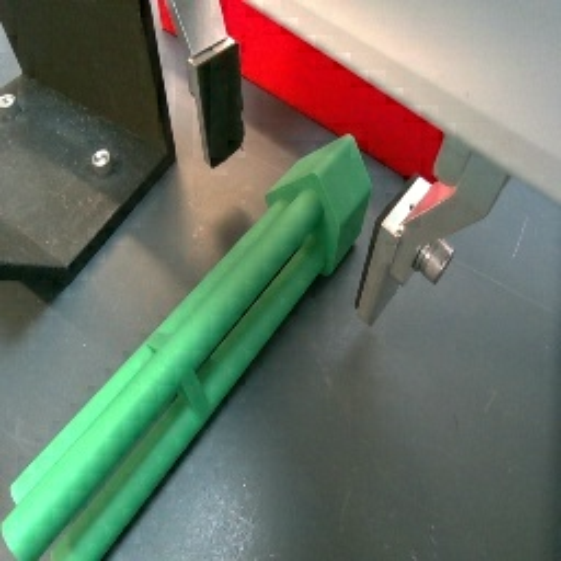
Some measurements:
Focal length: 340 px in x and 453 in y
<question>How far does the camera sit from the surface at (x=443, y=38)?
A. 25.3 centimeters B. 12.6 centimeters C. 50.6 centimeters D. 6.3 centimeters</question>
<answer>D</answer>
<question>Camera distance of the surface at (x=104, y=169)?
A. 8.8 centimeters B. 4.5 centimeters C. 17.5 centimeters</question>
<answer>C</answer>
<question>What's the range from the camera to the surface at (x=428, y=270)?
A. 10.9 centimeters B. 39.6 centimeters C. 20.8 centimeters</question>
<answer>A</answer>
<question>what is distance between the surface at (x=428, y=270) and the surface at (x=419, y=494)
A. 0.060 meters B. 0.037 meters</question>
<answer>A</answer>
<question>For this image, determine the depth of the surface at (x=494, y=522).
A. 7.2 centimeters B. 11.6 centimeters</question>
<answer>B</answer>
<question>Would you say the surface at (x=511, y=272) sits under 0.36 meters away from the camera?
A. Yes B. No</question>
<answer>A</answer>
